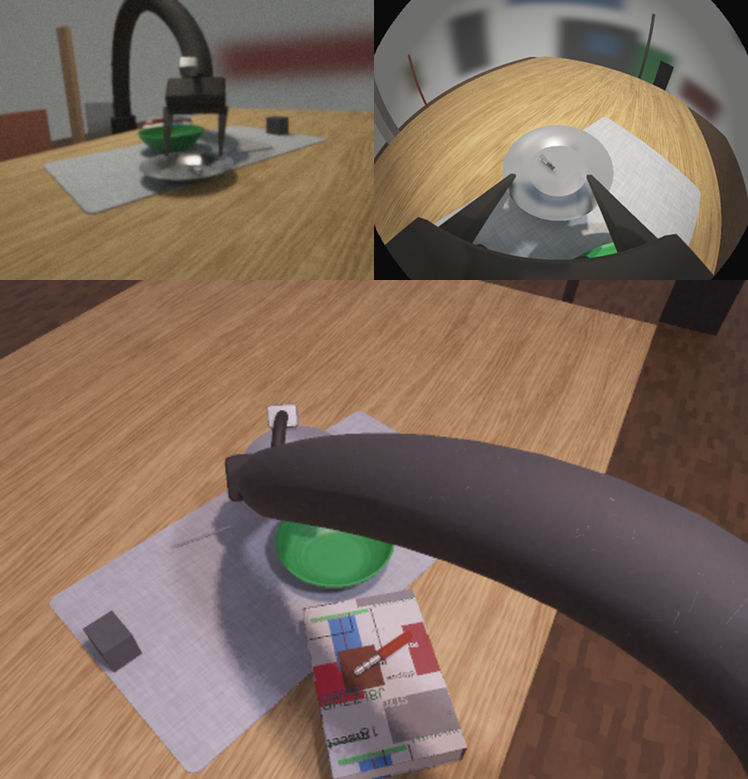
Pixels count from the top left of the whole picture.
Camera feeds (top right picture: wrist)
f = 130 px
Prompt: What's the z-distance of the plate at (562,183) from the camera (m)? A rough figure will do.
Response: 0.15 m

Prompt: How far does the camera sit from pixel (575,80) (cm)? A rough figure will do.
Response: 42 cm

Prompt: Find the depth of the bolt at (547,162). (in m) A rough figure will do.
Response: 0.17 m

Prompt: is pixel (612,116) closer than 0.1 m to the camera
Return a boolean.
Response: false

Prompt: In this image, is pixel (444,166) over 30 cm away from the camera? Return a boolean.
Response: false

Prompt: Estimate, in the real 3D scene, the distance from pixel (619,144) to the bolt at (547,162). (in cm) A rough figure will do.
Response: 13 cm

